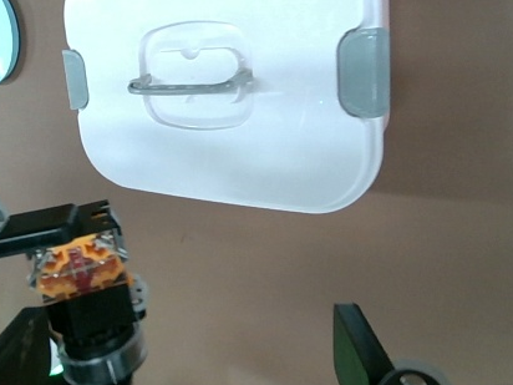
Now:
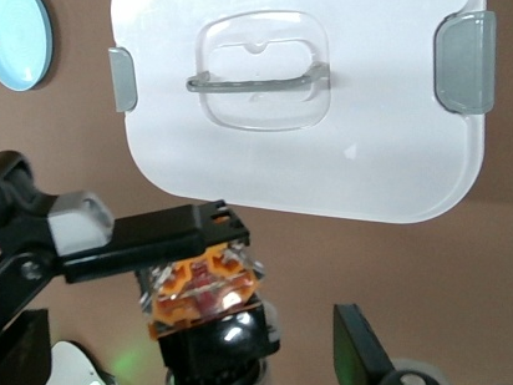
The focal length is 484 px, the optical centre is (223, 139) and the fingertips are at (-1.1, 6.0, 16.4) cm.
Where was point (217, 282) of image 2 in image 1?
[90, 264]
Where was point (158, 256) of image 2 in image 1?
[35, 243]
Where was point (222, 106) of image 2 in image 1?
[162, 106]
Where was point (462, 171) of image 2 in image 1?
[362, 167]
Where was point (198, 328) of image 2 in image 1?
[75, 299]
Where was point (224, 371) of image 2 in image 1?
[98, 334]
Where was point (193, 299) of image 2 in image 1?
[71, 277]
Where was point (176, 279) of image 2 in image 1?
[56, 261]
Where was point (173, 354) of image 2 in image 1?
[59, 321]
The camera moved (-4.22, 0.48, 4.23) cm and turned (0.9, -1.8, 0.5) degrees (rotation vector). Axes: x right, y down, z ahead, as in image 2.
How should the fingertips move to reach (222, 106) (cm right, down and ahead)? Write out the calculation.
Same point in image 1: (162, 106)
Lens distortion: small
Without the rotation = (162, 106) rotated by (-0.9, 1.8, -0.5) degrees = (177, 114)
Disparity in x = 177 - 222 = -45 px
Pixels from centre = 177 - 223 = -46 px
Depth = (focal length * move right - pixels from centre * move ahead) / disparity = (484 * (-4.22) - (-46) * 4.23) / (-45) = (-2042.48 - (-194.58)) / (-45) = -1847.9 / (-45) = 41.1 cm
Right of the camera = (x - centre x) * depth / focal length = (222 - 223) * 41.1 / 484 = -0.1 cm
Down from the camera = (y - centre y) * depth / focal length = (106 - 139) * 41.1 / 484 = -2.8 cm
Offset = (right, down, depth) - fingertips = (-0.1, -2.8, 41.1) - (-1.1, 6.0, 16.4) = (1.0, -8.8, 24.7) cm
Between the fingers? no
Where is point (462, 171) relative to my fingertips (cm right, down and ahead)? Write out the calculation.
Same point in image 1: (362, 167)
Lens distortion: small
Without the rotation = (362, 167) rotated by (-0.9, 1.8, -0.5) degrees = (379, 174)
Disparity in x = 379 - 462 = -83 px
Pixels from centre = 379 - 223 = 156 px
Depth = (focal length * move right - pixels from centre * move ahead) / disparity = (484 * (-4.22) - 156 * 4.23) / (-83) = (-2042.48 - 659.88) / (-83) = -2702.36 / (-83) = 32.6 cm
Right of the camera: about 16.2 cm
Down from the camera: about 2.2 cm
Offset = (right, down, depth) - fingertips = (16.2, 2.2, 32.6) - (-1.1, 6.0, 16.4) = (17.3, -3.8, 16.2) cm
Between the fingers? no
